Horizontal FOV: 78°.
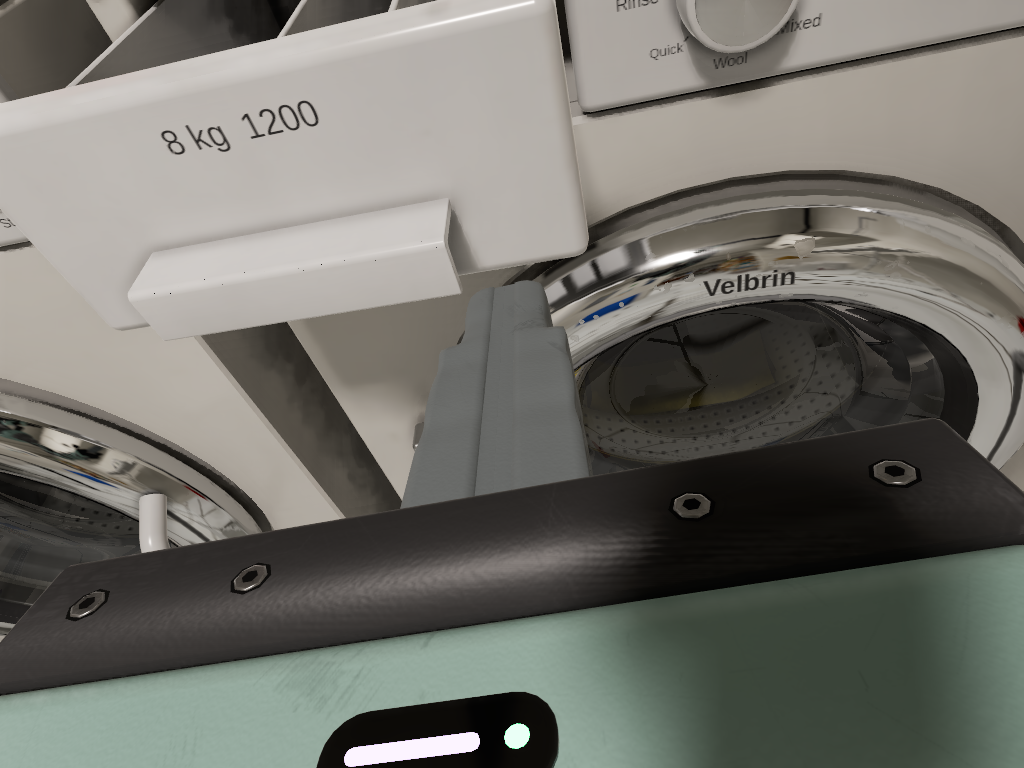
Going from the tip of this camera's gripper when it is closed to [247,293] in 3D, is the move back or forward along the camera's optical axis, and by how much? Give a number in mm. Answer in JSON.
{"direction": "forward", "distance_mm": 44}

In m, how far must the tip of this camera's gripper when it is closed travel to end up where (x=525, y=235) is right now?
0.07

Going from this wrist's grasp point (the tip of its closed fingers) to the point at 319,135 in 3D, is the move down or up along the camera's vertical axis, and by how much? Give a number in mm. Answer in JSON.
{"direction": "up", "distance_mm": 65}

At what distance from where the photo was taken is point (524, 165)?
219 mm

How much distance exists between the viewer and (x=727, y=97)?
32.5cm

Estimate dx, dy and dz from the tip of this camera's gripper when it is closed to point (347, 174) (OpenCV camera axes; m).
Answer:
(-0.058, -0.055, 0.037)

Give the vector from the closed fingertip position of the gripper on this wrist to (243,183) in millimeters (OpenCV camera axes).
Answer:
(-95, -53, 40)

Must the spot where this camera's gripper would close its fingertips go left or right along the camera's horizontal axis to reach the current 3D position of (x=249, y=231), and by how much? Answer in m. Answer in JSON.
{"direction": "left", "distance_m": 0.099}

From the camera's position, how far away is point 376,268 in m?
0.22

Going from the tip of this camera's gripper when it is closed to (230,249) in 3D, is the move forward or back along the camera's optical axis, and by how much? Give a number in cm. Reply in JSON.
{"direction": "forward", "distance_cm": 5.2}

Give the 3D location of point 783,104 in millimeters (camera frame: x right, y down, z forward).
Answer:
(140, -144, 328)

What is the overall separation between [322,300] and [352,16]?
17.8 centimetres

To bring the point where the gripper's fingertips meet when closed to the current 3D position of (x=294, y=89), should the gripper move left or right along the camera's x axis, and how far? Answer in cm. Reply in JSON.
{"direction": "left", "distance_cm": 6.9}

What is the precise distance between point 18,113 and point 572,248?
19.2 cm

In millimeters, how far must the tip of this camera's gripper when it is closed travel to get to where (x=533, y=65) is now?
80

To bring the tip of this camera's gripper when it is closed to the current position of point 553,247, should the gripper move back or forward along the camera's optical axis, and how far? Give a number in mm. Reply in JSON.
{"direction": "forward", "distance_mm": 60}

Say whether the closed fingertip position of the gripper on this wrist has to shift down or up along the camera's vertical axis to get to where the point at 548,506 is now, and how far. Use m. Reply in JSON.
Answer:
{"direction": "down", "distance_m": 0.032}

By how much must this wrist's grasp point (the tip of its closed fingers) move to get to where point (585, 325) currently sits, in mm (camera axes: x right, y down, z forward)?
(43, -17, 197)

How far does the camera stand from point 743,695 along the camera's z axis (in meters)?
0.05

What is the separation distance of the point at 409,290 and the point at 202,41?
0.23m
